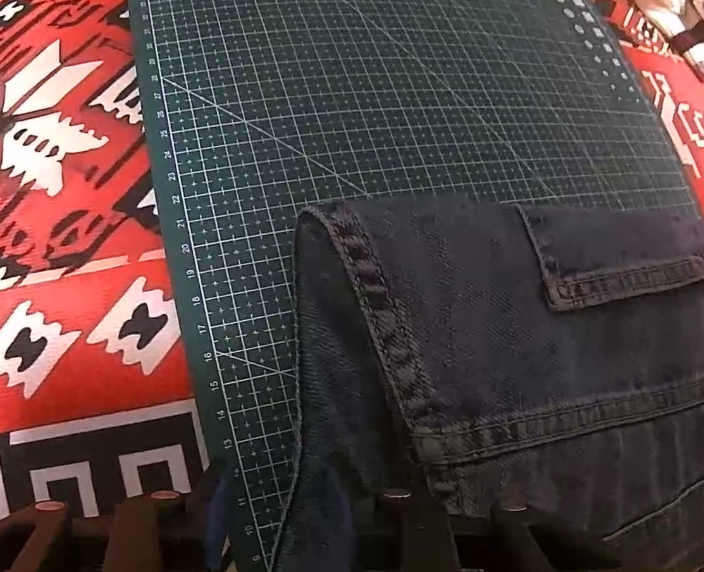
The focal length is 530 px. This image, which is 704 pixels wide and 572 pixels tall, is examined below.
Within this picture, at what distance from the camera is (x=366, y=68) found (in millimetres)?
229

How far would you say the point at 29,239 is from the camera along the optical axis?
16.8 centimetres

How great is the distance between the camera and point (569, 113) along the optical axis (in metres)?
0.26

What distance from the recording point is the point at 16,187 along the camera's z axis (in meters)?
0.17

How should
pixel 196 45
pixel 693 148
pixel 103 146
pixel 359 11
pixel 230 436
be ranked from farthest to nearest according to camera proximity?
pixel 693 148 → pixel 359 11 → pixel 196 45 → pixel 103 146 → pixel 230 436

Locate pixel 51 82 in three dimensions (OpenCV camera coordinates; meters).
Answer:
(-0.126, -0.093, 0.189)

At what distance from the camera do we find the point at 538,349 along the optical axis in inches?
6.88

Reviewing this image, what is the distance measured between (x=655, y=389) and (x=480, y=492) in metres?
0.09

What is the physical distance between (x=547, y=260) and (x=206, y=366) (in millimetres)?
130

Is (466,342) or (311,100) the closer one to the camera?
(466,342)

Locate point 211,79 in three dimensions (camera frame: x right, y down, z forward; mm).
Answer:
(-57, -90, 206)

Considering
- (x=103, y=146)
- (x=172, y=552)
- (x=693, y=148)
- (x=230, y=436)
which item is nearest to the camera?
(x=172, y=552)

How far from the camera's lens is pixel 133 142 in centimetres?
19.1

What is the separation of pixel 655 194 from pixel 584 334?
0.14 metres

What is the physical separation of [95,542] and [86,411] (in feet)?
0.29

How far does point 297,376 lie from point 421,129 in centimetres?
12.3

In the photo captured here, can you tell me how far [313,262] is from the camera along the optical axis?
0.580 ft

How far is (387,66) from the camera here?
0.765ft

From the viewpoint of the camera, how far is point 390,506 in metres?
0.10

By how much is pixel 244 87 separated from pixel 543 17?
7.92 inches

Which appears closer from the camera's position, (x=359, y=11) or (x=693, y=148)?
(x=359, y=11)

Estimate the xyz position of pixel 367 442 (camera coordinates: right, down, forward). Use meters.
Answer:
(0.006, 0.050, 0.164)
